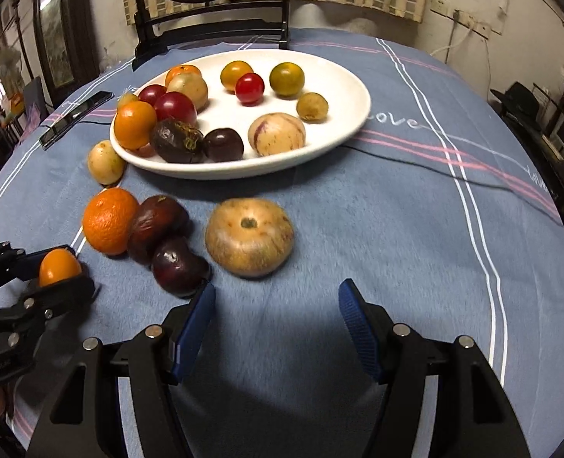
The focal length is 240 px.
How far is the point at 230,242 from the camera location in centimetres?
10.8

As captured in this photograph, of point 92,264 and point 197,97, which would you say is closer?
point 92,264

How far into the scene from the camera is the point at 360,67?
292mm

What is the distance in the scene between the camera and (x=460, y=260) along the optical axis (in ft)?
0.413

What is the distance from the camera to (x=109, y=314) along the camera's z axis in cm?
10.8

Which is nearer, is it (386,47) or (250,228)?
(250,228)

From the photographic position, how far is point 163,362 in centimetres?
6.3

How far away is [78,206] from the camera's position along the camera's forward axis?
0.154 metres

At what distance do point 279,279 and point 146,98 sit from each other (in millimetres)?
211

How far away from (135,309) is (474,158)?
1.033 feet

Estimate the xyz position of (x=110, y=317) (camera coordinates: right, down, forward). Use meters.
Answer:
(-0.102, 0.054, 0.107)

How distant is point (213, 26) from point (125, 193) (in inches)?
18.97

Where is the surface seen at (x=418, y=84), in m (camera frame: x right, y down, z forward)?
(0.210, -0.219, 0.269)

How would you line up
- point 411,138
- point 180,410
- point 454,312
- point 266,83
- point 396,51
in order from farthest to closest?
point 396,51
point 266,83
point 411,138
point 454,312
point 180,410

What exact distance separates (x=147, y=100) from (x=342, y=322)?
0.247 metres

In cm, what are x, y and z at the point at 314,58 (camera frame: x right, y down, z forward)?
(4.1, -21.2, 23.8)

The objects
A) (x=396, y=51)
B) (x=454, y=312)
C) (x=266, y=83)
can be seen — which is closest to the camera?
(x=454, y=312)

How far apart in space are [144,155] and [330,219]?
151 millimetres

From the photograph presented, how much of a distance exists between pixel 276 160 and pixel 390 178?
9.2 cm

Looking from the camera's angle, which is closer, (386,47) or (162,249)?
(162,249)

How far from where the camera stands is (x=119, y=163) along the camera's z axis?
162 mm

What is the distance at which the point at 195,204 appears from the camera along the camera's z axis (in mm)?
154

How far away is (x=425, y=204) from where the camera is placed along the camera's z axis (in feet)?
0.496
